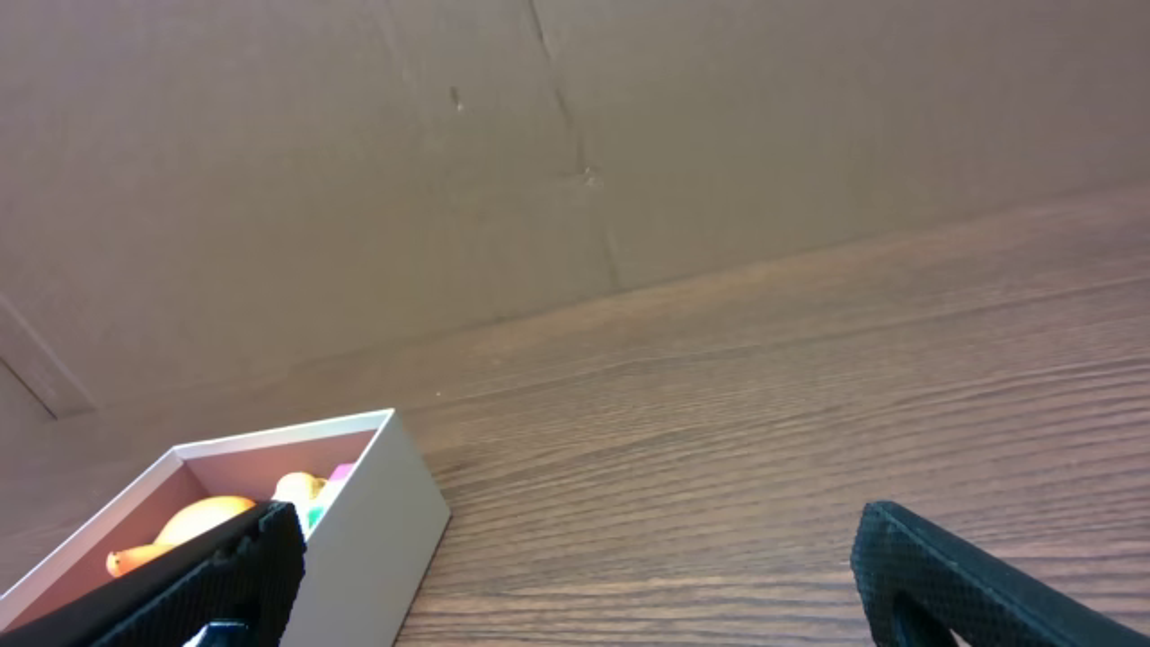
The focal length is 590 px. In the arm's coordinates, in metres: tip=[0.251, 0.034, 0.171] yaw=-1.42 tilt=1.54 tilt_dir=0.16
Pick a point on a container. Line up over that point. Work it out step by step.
Container: pixel (389, 522)
Spot straight below the gripper: below the picture
Gap right in the picture ≈ -0.152 m
Gap up in the picture ≈ 0.175 m
Picture right, in the arm's axes = (cos(yaw), sin(yaw)) = (cos(-1.42), sin(-1.42)) = (0.150, -0.989)
Picture up, in the arm's axes = (-sin(yaw), cos(yaw)) = (0.989, 0.150)
Move = gap right × picture right + gap up × picture up = -0.152 × (0.150, -0.989) + 0.175 × (0.989, 0.150) = (0.150, 0.177) m
New position = tip + move = (0.251, 0.034) + (0.150, 0.177) = (0.401, 0.211) m
Distance to move = √(0.150² + 0.177²) = 0.232 m
Lined up before moving (within 0.02 m)? 0.232 ≥ 0.02, so no
